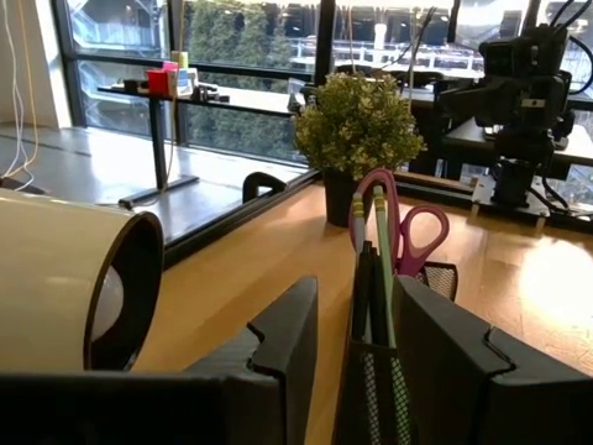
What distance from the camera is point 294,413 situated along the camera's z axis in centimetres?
6.6

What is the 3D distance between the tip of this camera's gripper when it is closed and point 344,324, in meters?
0.294

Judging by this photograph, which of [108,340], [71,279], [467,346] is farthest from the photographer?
[108,340]

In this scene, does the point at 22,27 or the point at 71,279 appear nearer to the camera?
the point at 71,279

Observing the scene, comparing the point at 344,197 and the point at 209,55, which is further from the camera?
the point at 209,55

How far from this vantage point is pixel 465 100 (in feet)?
1.733

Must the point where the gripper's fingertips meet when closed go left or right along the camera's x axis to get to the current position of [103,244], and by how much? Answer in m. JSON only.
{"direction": "left", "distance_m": 0.114}

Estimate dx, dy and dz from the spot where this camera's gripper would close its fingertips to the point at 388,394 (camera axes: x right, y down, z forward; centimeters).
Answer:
(3.4, 7.2, 10.1)

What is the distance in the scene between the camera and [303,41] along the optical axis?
335.2 cm

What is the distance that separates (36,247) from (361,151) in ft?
1.251

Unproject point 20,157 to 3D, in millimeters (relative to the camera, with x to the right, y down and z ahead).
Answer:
(-2456, -577, 3662)

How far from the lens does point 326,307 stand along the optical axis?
41.5 cm

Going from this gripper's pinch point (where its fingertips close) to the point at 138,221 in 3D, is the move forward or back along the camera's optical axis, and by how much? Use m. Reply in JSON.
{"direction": "forward", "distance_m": 0.136}

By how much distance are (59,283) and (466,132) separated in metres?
1.032

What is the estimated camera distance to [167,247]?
48.6cm

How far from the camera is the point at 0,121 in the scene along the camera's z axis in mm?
4456

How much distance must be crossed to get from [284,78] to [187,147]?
1.317 metres

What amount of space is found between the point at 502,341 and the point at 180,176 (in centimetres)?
358.6

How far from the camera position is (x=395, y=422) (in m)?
0.205

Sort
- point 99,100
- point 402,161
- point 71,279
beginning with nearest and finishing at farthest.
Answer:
1. point 71,279
2. point 402,161
3. point 99,100

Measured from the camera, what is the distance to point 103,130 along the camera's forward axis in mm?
4688

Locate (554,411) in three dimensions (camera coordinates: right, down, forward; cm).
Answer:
(2.9, 2.1, 4.3)

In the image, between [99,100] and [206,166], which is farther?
[99,100]

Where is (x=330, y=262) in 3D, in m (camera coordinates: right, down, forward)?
(0.043, 0.051, 0.503)

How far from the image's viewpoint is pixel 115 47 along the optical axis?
4.203 meters

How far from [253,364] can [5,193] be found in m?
0.248

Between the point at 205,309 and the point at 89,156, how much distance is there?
3.959m
